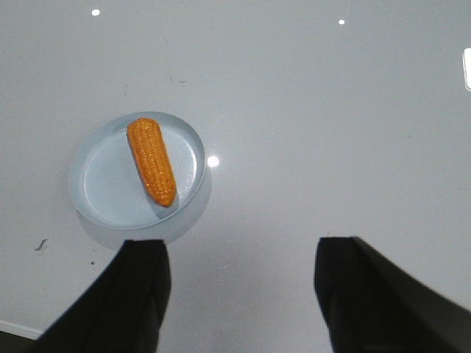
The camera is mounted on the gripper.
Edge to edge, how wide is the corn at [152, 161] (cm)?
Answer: The corn at [152, 161]: about 4.1 cm.
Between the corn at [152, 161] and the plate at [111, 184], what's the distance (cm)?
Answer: The distance is about 7.8 cm.
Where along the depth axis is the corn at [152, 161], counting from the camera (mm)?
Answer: Roughly 458 mm from the viewpoint.
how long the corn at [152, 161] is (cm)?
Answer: My estimate is 12.7 cm.
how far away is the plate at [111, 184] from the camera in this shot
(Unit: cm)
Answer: 49.2 cm from the camera.
